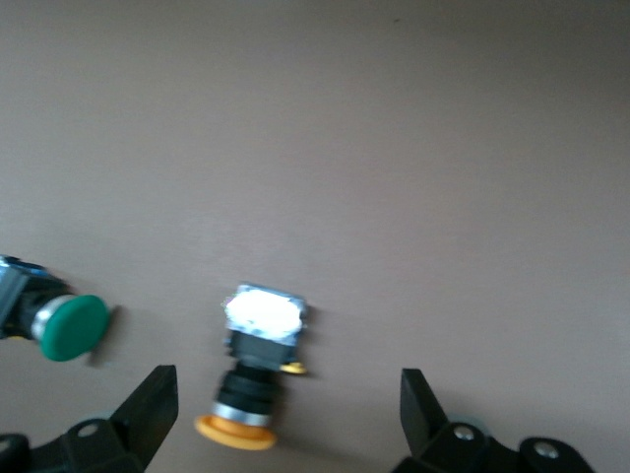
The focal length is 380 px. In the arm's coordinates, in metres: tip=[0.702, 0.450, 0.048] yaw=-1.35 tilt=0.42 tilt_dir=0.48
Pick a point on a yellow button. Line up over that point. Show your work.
Yellow button: pixel (254, 378)
Spot straight below the gripper: (307, 371)
Error right in the picture: about -0.023 m
Error up in the picture: about -0.002 m
Picture right, in the arm's axes = (cos(yaw), sin(yaw)) = (cos(-1.35), sin(-1.35)) = (0.219, -0.976)
Picture up, in the arm's axes = (-sin(yaw), cos(yaw)) = (0.976, 0.219)
Move = error right * picture right + error up * picture up = -0.023 * (0.219, -0.976) + (-0.002) * (0.976, 0.219) = (-0.007, 0.022) m
New position = tip + move = (0.702, 0.450) + (-0.007, 0.022) = (0.695, 0.472) m
Length of the move = sqrt((-0.007)^2 + 0.022^2) = 0.023 m
Already lined up (within 0.02 m)? 0.023 >= 0.02, so no
